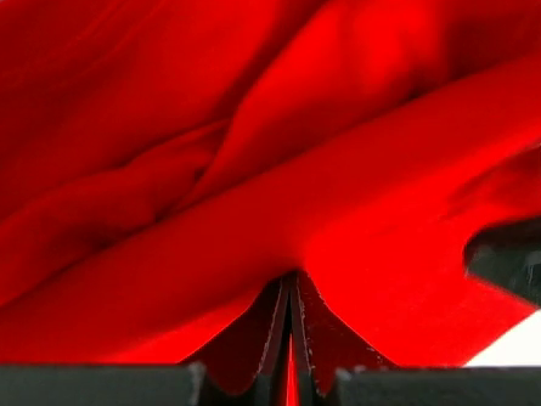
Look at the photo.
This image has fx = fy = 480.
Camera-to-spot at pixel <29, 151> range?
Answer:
11.5 cm
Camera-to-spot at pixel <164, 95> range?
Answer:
11.8 cm
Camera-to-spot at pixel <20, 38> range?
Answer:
10.0 cm
